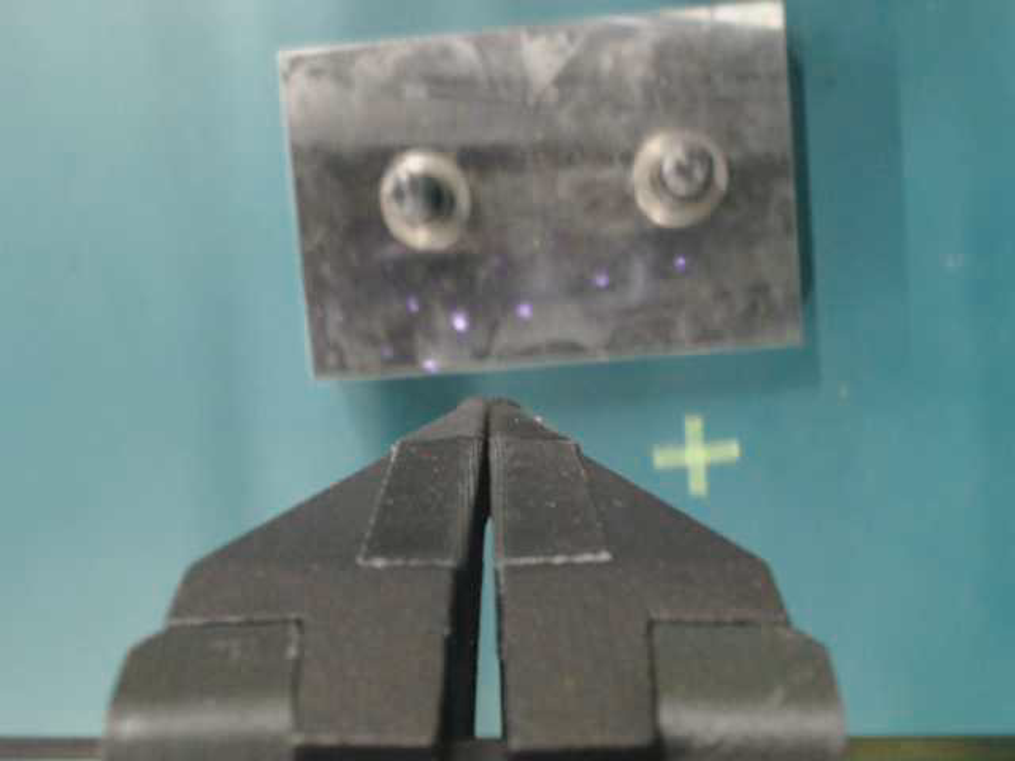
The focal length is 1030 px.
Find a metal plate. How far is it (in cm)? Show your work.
Pixel: (559, 273)
Opposite edges: (299, 212), (792, 171)
Size in pixels = sqrt((792 - 299)**2 + (212 - 171)**2) = 495 px
Actual size ~ 14.5 cm
Distance = focal length * actual size / size in pixels = 1030 * 14.5 / 495 = 30.2 cm
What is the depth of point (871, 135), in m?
0.317
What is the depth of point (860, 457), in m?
0.328
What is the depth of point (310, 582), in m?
0.087
